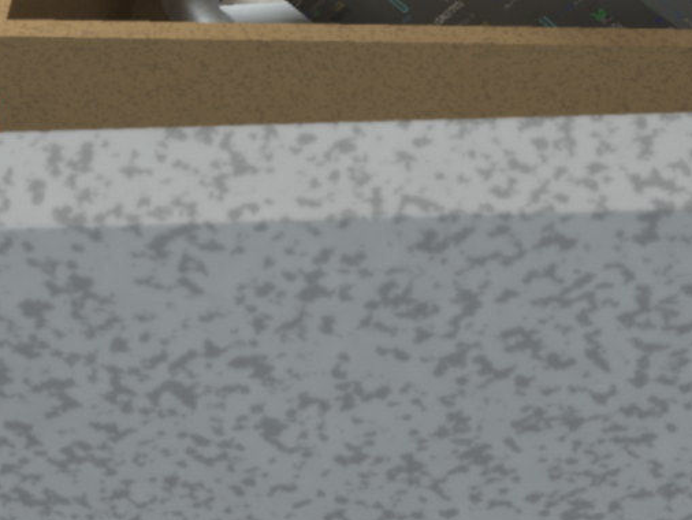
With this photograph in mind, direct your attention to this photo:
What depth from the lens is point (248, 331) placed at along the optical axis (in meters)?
0.25

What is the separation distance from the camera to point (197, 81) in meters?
0.69

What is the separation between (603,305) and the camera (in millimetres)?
249

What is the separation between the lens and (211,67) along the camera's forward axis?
26.86 inches

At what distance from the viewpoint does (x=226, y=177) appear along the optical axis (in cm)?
23.7
